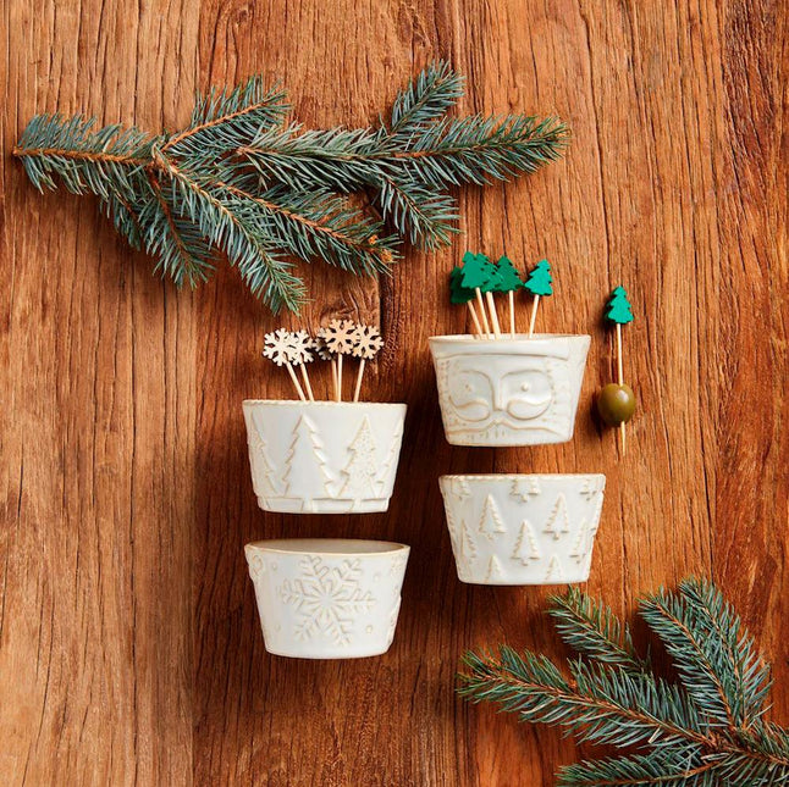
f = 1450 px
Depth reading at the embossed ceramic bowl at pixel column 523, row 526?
~27.5 in
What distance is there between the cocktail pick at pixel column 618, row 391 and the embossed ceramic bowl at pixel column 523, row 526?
~4.2 in
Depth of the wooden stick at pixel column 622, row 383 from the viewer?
~30.2 in
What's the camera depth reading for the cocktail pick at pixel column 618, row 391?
~29.9 in
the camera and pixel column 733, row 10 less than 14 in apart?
no
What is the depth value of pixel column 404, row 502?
~30.1 in
